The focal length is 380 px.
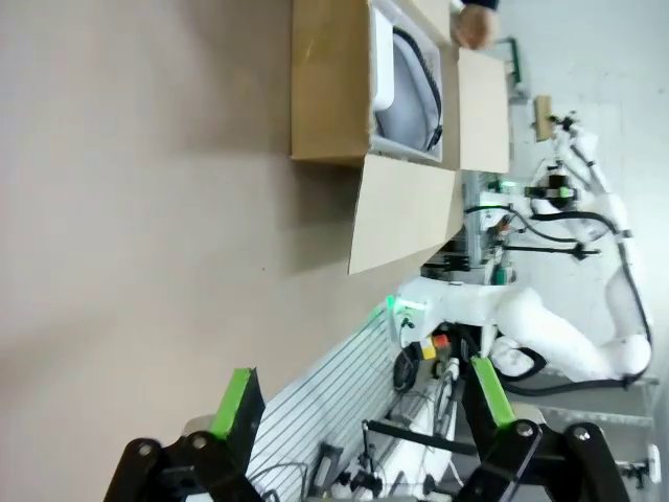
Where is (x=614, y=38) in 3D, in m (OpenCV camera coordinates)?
(2.556, -1.996, 2.349)

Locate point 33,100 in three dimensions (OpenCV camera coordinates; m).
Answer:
(-0.210, -0.109, 0.188)

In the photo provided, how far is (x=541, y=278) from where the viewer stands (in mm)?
3328

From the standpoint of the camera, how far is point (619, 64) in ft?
7.875

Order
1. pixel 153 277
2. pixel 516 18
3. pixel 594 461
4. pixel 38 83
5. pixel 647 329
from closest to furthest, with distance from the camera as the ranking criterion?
pixel 594 461 < pixel 38 83 < pixel 153 277 < pixel 647 329 < pixel 516 18

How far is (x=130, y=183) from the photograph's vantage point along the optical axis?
0.269m

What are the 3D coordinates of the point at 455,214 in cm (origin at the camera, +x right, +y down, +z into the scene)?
(33.4, -11.5, 100.9)

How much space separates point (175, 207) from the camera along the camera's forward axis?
30.9cm

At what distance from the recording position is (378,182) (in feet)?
1.305

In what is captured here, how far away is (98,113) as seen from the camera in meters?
0.235

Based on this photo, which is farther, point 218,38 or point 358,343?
point 358,343

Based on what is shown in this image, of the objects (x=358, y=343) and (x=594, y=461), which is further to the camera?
(x=358, y=343)

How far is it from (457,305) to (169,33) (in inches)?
34.59

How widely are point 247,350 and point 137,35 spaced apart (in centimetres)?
33.1

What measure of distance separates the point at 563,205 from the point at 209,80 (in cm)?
89.4

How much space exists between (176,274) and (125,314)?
0.059 metres

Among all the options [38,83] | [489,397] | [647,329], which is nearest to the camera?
[489,397]

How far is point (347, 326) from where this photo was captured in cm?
57.2

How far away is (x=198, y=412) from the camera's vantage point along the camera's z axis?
0.345 metres

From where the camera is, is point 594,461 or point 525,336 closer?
point 594,461

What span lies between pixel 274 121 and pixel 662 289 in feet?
12.761

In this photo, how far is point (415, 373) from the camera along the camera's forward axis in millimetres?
1151

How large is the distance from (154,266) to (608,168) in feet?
12.165
